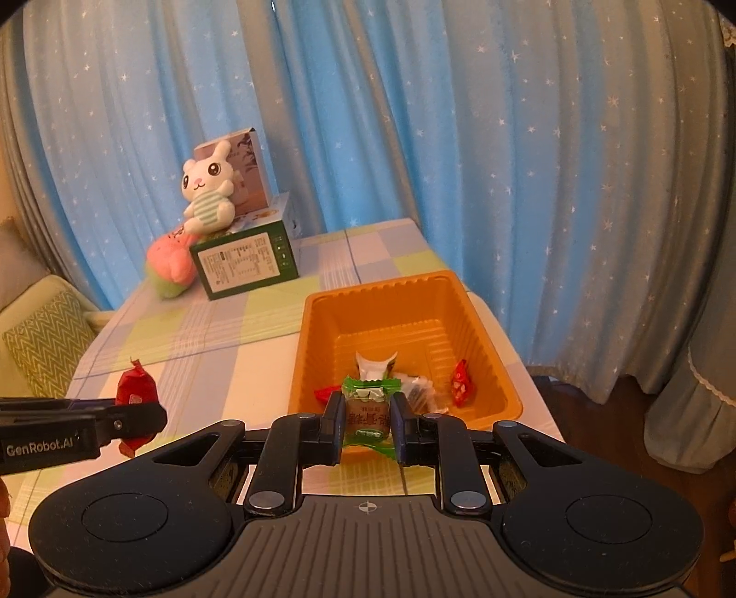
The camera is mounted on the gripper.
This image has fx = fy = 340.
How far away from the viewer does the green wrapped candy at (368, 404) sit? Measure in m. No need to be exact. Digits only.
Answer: 0.14
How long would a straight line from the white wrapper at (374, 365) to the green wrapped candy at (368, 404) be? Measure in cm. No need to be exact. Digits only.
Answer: 26
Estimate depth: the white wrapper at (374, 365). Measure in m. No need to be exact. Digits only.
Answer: 0.39
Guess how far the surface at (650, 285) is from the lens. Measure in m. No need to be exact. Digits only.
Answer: 0.80
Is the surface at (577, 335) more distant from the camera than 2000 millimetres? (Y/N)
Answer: N
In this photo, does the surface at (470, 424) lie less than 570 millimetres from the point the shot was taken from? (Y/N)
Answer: Y
